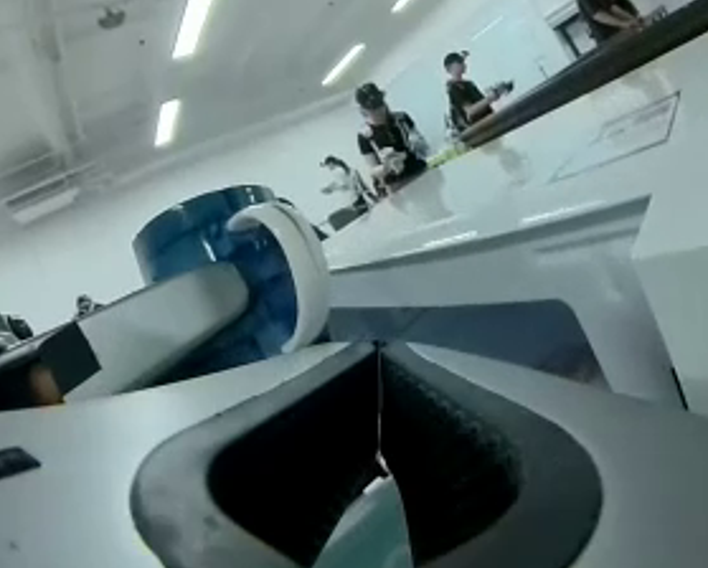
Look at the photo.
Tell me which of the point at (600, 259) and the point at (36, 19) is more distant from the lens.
point at (36, 19)
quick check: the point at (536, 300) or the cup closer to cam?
point at (536, 300)
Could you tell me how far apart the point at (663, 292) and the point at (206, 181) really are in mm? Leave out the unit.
5800
